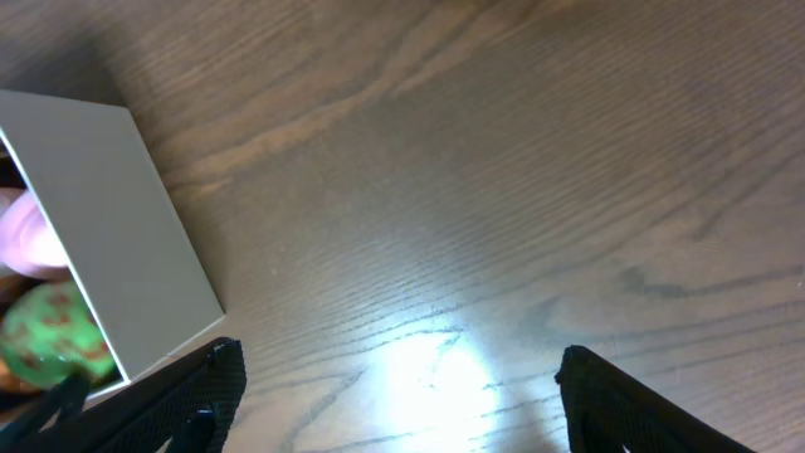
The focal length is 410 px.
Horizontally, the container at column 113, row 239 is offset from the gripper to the left.
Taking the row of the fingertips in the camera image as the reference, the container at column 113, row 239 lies above it.
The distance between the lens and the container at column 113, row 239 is 262 mm.
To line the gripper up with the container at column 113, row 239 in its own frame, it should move 185 mm to the left and 46 mm down.
